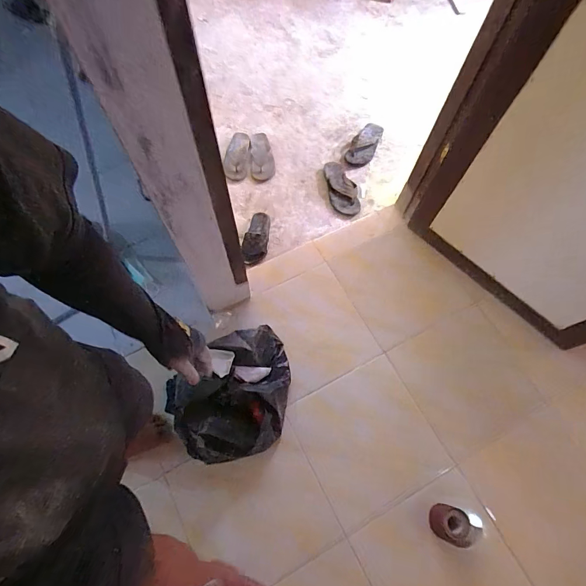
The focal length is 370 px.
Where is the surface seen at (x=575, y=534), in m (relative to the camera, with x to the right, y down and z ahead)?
(0.889, 0.762, 1.165)

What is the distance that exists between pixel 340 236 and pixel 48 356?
49.16 inches

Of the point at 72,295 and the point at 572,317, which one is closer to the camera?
the point at 72,295

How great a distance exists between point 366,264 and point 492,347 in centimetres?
53.2

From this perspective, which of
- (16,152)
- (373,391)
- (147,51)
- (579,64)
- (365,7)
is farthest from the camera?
(365,7)

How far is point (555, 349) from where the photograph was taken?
4.122 feet

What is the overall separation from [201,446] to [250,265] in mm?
651

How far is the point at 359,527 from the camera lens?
105.8 centimetres

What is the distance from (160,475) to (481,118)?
142.7 centimetres

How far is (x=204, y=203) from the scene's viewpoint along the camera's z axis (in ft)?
2.594

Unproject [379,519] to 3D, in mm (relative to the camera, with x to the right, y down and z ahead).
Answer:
(247, 648, 1059)

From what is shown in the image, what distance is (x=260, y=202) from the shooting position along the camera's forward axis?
154.4cm

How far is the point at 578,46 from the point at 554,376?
3.039 ft

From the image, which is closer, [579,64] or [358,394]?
[579,64]

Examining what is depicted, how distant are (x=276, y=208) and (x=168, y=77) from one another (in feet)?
3.324

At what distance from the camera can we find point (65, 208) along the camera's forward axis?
0.426 metres

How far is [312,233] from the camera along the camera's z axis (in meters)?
1.485

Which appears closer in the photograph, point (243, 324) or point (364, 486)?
point (364, 486)

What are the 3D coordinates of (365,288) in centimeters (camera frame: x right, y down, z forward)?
(27.4, -1.9, 140.8)

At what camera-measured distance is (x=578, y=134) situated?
96.3 centimetres

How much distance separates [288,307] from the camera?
1.345 meters

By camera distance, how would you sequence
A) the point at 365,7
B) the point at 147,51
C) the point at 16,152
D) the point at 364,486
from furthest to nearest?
the point at 365,7 → the point at 364,486 → the point at 147,51 → the point at 16,152

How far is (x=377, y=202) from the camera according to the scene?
1540mm
